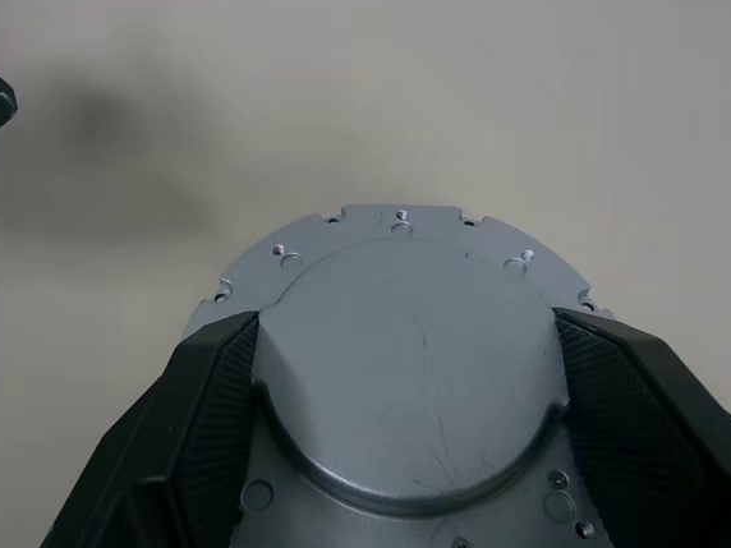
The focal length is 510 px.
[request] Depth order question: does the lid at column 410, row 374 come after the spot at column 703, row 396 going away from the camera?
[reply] yes
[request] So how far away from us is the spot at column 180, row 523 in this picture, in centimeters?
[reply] About 5.8cm.
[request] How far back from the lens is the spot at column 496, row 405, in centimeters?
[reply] Roughly 8.5cm.
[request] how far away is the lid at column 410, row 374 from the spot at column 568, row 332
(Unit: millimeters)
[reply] 29mm or so.
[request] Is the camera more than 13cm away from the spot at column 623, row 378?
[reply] no
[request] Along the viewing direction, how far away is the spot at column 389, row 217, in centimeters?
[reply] It's 11.3cm away.
